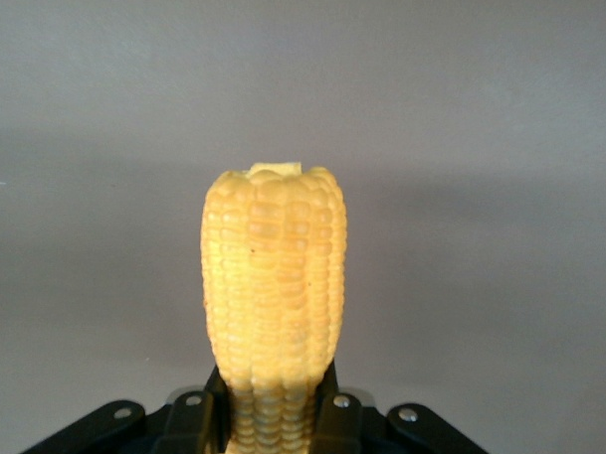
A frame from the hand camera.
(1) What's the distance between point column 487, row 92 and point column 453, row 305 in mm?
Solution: That's roughly 161 mm.
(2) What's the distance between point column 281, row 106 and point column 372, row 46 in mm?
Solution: That's roughly 73 mm.
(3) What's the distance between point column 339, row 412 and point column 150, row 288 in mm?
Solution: That's roughly 235 mm.
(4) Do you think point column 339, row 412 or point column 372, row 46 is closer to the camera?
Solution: It's point column 339, row 412.
